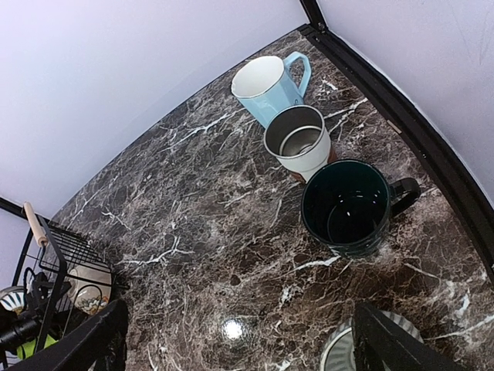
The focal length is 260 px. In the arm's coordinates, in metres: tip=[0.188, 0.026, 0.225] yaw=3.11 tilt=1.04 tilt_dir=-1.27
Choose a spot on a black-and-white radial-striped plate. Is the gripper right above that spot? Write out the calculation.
Black-and-white radial-striped plate: pixel (336, 359)
Where the gripper would land: (339, 314)
Offset right in the picture ≈ 0.005 m
Offset up in the picture ≈ -0.044 m
Picture right, in the arm's axes = (cos(yaw), sin(yaw)) = (cos(3.11), sin(3.11)) = (-1.000, 0.032)
Picture up, in the arm's axes = (-sin(yaw), cos(yaw)) = (-0.032, -1.000)
Move = offset right × picture right + offset up × picture up = 0.005 × (-1.000, 0.032) + (-0.044) × (-0.032, -1.000) = (-0.004, 0.044) m
New position = tip + move = (0.188, 0.026) + (-0.004, 0.044) = (0.184, 0.070) m
Distance to move = √((-0.004)² + 0.044²) = 0.044 m
Lined up (within 0.02 m)? 0.044 ≥ 0.02, so no
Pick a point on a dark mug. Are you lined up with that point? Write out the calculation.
Dark mug: pixel (350, 202)
Where the gripper would land: (339, 314)
Offset right in the picture ≈ 0.033 m
Offset up in the picture ≈ 0.128 m
Picture right, in the arm's axes = (cos(yaw), sin(yaw)) = (cos(3.11), sin(3.11)) = (-1.000, 0.032)
Picture up, in the arm's axes = (-sin(yaw), cos(yaw)) = (-0.032, -1.000)
Move = offset right × picture right + offset up × picture up = 0.033 × (-1.000, 0.032) + 0.128 × (-0.032, -1.000) = (-0.037, -0.127) m
New position = tip + move = (0.188, 0.026) + (-0.037, -0.127) = (0.151, -0.101) m
Distance to move = √((-0.037)² + (-0.127)²) = 0.132 m
Lined up (within 0.02 m)? 0.132 ≥ 0.02, so no
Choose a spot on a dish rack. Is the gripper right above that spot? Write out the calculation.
Dish rack: pixel (47, 301)
Where the gripper would land: (339, 314)
Offset right in the picture ≈ -0.440 m
Offset up in the picture ≈ -0.006 m (measured parallel to the ground, though from here the point appears above the landing spot)
Picture right, in the arm's axes = (cos(yaw), sin(yaw)) = (cos(3.11), sin(3.11)) = (-1.000, 0.032)
Picture up, in the arm's axes = (-sin(yaw), cos(yaw)) = (-0.032, -1.000)
Move = offset right × picture right + offset up × picture up = -0.440 × (-1.000, 0.032) + (-0.006) × (-0.032, -1.000) = (0.440, -0.008) m
New position = tip + move = (0.188, 0.026) + (0.440, -0.008) = (0.628, 0.018) m
Distance to move = √(0.440² + (-0.008)²) = 0.440 m
Lined up (within 0.02 m)? 0.440 ≥ 0.02, so no
